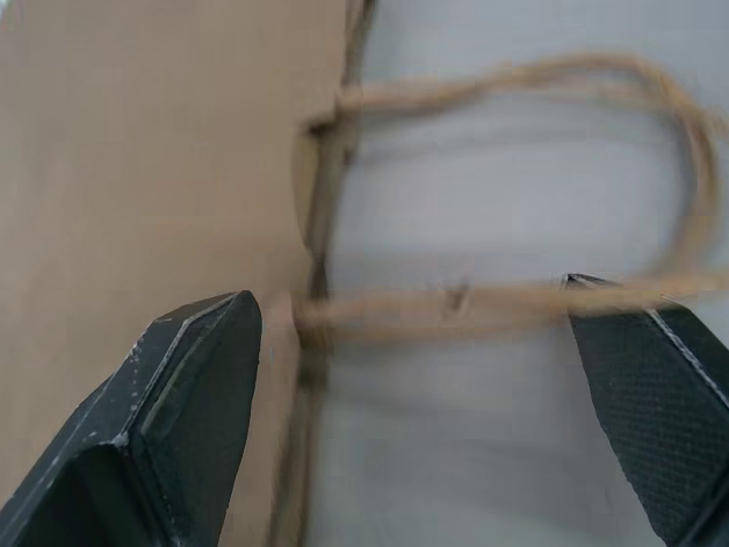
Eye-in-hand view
camera depth of the point at (375, 465) (centimetres): 10.4
d(the point at (625, 81), the point at (442, 198)) (centimetres): 5.2
the point at (374, 455) camera distance (centimetres): 10.4
the point at (409, 468) camera depth (centimetres): 10.1
